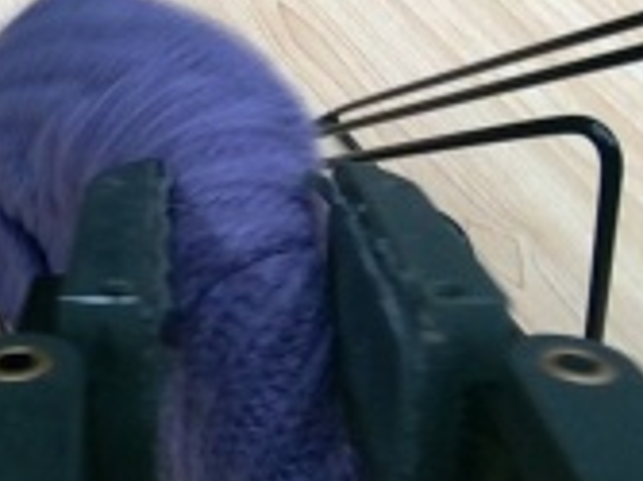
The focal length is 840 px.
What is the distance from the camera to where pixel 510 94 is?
36.3 centimetres

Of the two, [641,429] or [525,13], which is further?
[525,13]

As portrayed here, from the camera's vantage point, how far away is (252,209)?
0.348ft

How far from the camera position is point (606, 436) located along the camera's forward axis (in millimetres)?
66

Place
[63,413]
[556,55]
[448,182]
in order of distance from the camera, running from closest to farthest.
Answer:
[63,413]
[448,182]
[556,55]

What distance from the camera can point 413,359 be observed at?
0.253 ft

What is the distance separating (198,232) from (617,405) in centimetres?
5.1

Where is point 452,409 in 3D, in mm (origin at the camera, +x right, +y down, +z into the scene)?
(11, 15, 79)

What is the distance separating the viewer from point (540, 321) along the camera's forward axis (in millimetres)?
324

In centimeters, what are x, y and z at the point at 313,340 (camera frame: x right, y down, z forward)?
(-0.1, 1.1, 9.6)

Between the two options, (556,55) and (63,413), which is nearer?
(63,413)

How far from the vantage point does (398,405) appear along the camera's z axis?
0.08 meters

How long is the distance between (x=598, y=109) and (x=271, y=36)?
0.14 m

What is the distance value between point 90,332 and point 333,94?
28.5 cm

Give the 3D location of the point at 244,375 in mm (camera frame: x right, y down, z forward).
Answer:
(-9, 15, 94)

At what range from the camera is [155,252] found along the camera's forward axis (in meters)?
0.08

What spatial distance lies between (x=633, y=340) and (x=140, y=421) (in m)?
0.28

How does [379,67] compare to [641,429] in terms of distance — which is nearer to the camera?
[641,429]

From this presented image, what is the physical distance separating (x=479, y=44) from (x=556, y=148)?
0.185 ft

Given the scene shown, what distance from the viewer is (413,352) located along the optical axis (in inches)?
3.04

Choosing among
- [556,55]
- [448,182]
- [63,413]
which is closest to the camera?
[63,413]

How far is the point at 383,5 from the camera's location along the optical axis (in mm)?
373
